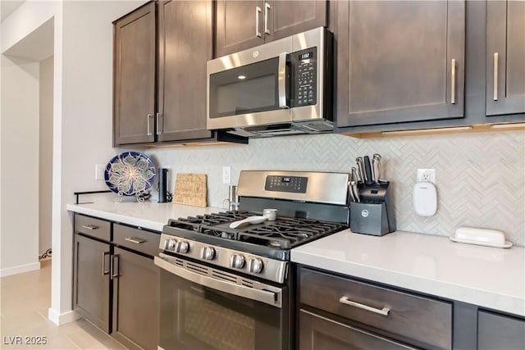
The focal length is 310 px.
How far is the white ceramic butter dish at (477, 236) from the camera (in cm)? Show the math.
Edges: (450, 236), (512, 243)
True span ≈ 25.2 cm
Apparent span = √((512 − 450)² + (243 − 236)²) = 62 px
Depth = focal length × true span ÷ apparent span = 310 × 25.2 ÷ 62 = 126.0 cm
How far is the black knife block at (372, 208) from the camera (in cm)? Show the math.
Edges: (373, 182), (373, 235)
True span ≈ 25.2 cm
Apparent span = 235 − 182 = 53 px
Depth = focal length × true span ÷ apparent span = 310 × 25.2 ÷ 53 = 147.4 cm
